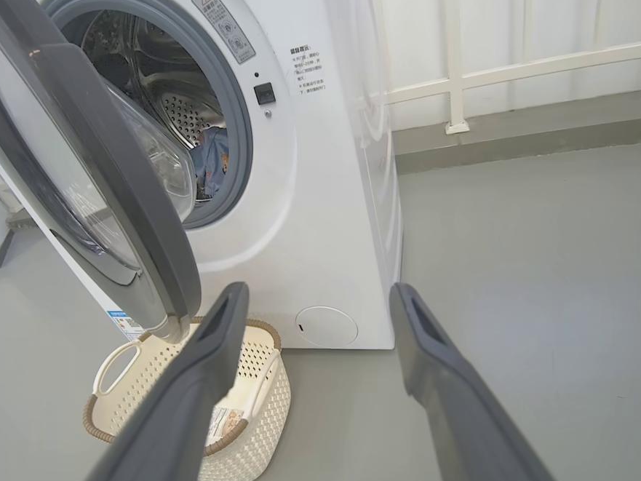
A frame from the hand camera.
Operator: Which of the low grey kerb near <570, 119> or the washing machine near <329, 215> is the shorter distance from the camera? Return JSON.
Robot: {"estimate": "washing machine"}
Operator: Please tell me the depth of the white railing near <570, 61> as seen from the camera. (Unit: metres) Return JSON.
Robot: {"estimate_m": 1.022}
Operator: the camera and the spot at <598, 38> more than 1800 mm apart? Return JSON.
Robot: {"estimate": false}
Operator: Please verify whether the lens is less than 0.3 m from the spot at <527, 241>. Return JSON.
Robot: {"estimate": false}
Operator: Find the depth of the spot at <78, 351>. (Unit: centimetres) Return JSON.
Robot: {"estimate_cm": 84.0}
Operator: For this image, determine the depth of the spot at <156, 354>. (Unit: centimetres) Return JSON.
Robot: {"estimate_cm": 62.5}
